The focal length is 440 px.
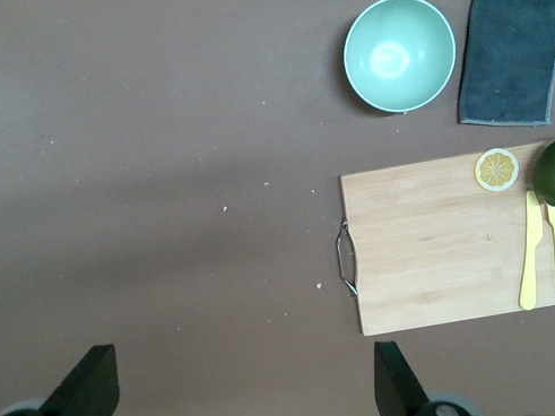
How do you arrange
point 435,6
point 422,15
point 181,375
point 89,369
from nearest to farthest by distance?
point 89,369
point 422,15
point 435,6
point 181,375

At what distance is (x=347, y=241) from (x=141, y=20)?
15.56 inches

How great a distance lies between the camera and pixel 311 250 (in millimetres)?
612

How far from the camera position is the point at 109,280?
2.035 ft

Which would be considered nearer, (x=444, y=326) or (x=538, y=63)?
(x=538, y=63)

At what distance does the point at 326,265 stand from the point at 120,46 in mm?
399

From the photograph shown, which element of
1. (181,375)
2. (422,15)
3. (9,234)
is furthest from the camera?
(181,375)

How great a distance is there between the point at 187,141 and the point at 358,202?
0.24m

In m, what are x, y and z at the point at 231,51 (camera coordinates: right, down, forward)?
(-0.059, -0.201, 0.552)

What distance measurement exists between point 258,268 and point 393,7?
37.9 cm

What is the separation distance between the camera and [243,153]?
22.88 inches

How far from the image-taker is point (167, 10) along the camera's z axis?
540 millimetres

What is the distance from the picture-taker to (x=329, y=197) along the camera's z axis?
0.59 metres

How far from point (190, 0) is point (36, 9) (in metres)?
0.20

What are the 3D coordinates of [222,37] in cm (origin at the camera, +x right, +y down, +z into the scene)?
(-7.1, -21.7, 54.9)

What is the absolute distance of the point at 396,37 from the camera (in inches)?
21.13

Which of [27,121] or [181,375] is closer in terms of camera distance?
[27,121]

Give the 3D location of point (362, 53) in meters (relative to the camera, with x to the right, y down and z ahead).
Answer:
(0.106, -0.192, 0.537)

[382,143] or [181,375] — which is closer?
[382,143]

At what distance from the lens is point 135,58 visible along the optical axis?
1.815 ft

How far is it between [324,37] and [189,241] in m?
0.33

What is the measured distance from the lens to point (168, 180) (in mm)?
588

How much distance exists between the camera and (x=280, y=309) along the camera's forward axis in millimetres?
631
